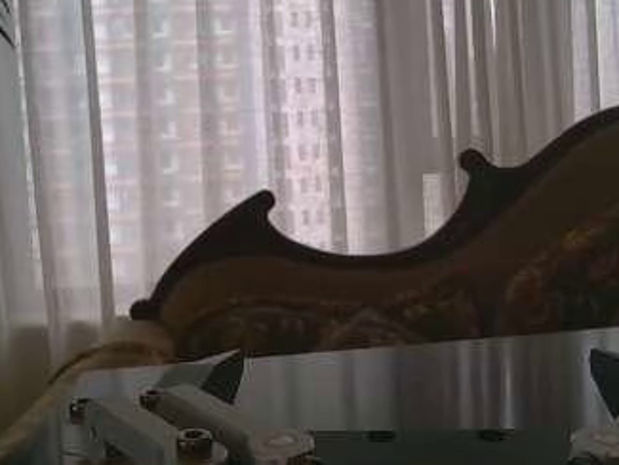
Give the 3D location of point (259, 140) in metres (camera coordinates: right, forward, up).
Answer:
(-0.161, 2.499, 0.309)

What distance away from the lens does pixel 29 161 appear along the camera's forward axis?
2484 millimetres

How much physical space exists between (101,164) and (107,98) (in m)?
0.21

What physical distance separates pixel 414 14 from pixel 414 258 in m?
0.98

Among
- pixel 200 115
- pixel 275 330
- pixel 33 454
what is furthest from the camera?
pixel 200 115

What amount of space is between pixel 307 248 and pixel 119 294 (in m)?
0.85

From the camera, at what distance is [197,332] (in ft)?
5.58

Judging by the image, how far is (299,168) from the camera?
2515 millimetres

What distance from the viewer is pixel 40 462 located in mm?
507

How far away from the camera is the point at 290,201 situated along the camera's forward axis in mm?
2521

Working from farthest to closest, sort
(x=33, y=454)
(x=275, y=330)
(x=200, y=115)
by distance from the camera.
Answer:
(x=200, y=115)
(x=275, y=330)
(x=33, y=454)

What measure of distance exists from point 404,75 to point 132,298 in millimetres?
1164

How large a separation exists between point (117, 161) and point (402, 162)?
93.7 cm

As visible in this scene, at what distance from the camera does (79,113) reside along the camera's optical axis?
2464 millimetres

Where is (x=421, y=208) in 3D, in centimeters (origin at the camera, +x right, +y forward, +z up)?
(38.5, 255.0, 8.4)

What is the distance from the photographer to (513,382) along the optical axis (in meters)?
0.58

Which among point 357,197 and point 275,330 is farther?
point 357,197

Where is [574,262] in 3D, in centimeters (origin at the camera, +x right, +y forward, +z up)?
(62.4, 172.7, -6.9)

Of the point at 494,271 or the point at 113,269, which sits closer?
the point at 494,271

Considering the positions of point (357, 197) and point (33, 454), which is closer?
point (33, 454)

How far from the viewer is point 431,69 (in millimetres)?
2514

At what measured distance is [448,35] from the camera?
2.50m

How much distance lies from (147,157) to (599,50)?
1.60 m
